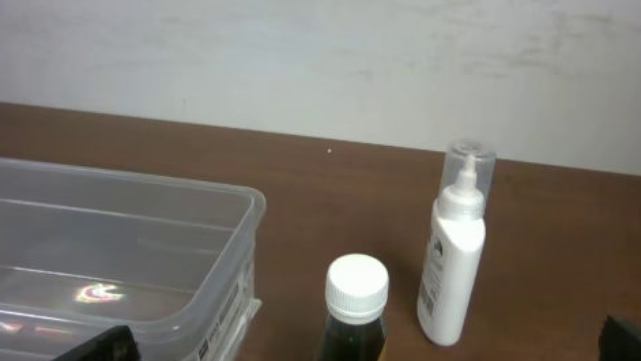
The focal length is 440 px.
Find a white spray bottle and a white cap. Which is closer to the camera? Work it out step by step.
White spray bottle: at (453, 247), depth: about 27.8 cm
White cap: at (357, 288), depth: about 20.5 cm
Comparison: 20.5 < 27.8
Answer: white cap
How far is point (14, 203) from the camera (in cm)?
33.9
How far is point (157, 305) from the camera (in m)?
0.339
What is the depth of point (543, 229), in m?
0.465
